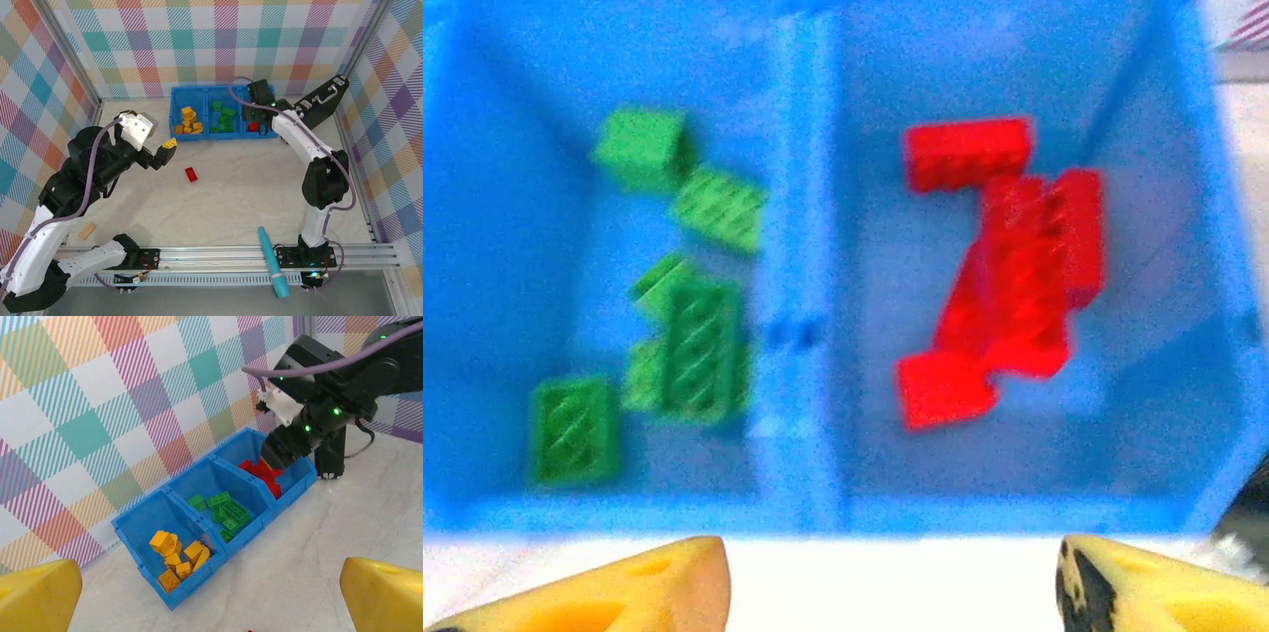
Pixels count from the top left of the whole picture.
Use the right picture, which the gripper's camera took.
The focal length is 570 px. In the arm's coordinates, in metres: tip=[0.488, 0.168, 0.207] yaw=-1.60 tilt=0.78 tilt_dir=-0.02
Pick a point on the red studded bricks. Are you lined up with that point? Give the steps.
Red studded bricks: pixel (1006, 277)
Going straight down, the gripper lands at: (890, 548)
Offset right in the image ≈ 0.048 m
Offset up in the image ≈ 0.107 m
Image right, in the arm's axes = (cos(yaw), sin(yaw)) = (cos(-1.60), sin(-1.60)) = (-0.029, -1.000)
Image up, in the arm's axes = (-sin(yaw), cos(yaw)) = (1.000, -0.029)
Move = offset right × image right + offset up × image up = 0.048 × (-0.029, -1.000) + 0.107 × (1.000, -0.029) = (0.106, -0.051) m
Goal = tip + move = (0.488, 0.168) + (0.106, -0.051) = (0.594, 0.117) m
Distance to move = √(0.106² + (-0.051)²) = 0.118 m
Lined up (within 0.02 m)? 0.118 ≥ 0.02, so no
